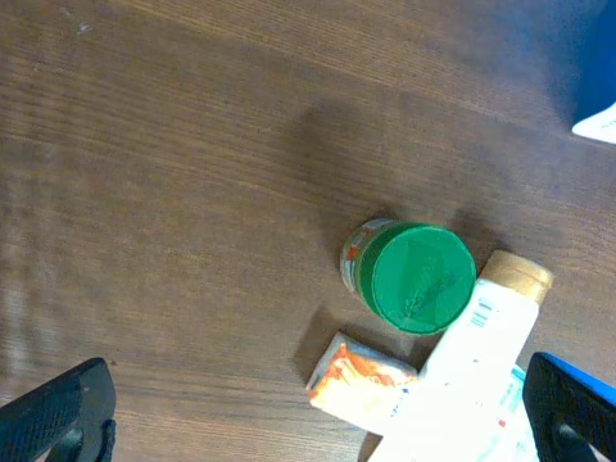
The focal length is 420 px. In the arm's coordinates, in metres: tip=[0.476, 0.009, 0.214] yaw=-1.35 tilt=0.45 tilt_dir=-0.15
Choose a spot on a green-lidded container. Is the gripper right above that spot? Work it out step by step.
Green-lidded container: at (407, 263)
Spot straight below the gripper: (269, 265)
Gap right in the picture ≈ 0.075 m
Gap up in the picture ≈ 0.010 m
Picture right, in the arm's axes = (cos(yaw), sin(yaw)) = (cos(-1.35), sin(-1.35)) = (0.219, -0.976)
Picture up, in the arm's axes = (-sin(yaw), cos(yaw)) = (0.976, 0.219)
Move = gap right × picture right + gap up × picture up = 0.075 × (0.219, -0.976) + 0.010 × (0.976, 0.219) = (0.026, -0.071) m
Goal = tip + move = (0.476, 0.009) + (0.026, -0.071) = (0.502, -0.062) m
Distance to move = √(0.026² + (-0.071)²) = 0.076 m
Lined up (within 0.02 m)? 0.076 ≥ 0.02, so no
